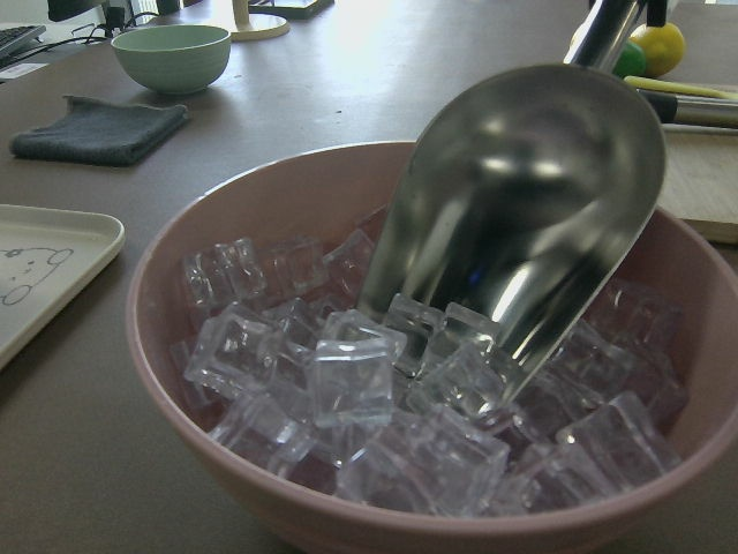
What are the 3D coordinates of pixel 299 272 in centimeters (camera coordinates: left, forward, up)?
(3.2, 24.7, 0.3)

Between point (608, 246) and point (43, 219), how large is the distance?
1.221 feet

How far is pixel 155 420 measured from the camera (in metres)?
0.25

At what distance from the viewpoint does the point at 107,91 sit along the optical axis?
25.15 inches

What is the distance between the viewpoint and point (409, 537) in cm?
12.1

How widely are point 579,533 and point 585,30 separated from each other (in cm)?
19.1

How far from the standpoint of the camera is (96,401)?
258mm

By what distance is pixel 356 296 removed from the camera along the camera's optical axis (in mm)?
245

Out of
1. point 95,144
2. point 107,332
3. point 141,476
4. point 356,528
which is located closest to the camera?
point 356,528

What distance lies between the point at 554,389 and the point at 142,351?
5.52 inches

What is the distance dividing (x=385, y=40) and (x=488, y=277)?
72.3 centimetres

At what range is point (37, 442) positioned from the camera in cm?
23.9

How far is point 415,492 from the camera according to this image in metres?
0.15

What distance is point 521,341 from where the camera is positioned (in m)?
0.20

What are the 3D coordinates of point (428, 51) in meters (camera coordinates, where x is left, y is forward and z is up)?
(-0.085, 0.780, 0.333)

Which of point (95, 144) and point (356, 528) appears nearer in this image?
point (356, 528)

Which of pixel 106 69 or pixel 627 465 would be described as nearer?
pixel 627 465

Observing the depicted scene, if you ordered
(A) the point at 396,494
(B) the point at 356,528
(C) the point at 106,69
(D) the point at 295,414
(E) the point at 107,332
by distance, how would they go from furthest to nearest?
(C) the point at 106,69, (E) the point at 107,332, (D) the point at 295,414, (A) the point at 396,494, (B) the point at 356,528

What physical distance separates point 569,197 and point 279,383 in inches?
4.95

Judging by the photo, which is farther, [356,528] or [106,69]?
[106,69]

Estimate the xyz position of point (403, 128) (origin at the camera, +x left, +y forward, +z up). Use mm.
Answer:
(-34, 540, 152)

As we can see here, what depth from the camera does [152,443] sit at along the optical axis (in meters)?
0.24

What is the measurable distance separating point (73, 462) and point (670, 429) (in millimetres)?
236
